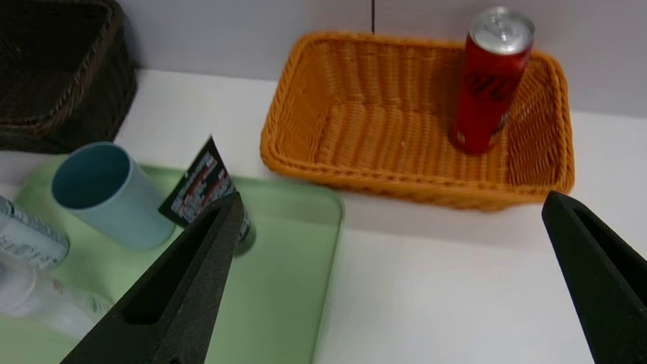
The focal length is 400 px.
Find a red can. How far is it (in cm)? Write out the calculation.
Position in the image: (498, 43)
Edge pixels: (463, 74), (517, 88)
Size in the image = √((517 − 463)² + (88 − 74)²) = 56 px
Real size ≈ 5.1 cm
Depth = focal length × real size ÷ size in the image = 400 × 5.1 ÷ 56 = 36.4 cm
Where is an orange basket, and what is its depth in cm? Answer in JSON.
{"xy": [358, 128], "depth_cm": 48.4}
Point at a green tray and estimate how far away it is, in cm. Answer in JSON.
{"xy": [264, 338], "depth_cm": 38.1}
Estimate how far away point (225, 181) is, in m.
0.36
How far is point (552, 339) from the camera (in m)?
0.37
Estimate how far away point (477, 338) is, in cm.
37.7
